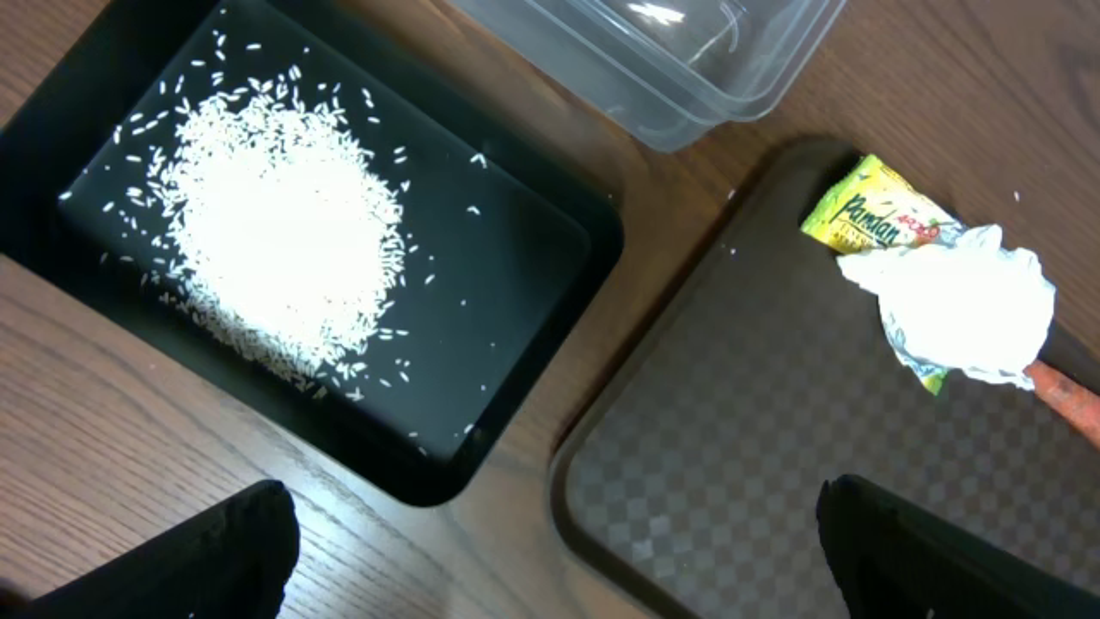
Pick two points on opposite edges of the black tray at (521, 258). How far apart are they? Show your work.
True size ≈ 28.5 cm
Opposite edges: (64, 58), (537, 374)
Apparent size = √((537 − 64)² + (374 − 58)²) = 569 px
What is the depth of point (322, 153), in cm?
31.0
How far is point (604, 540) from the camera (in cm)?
32.4
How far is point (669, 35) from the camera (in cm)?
34.5
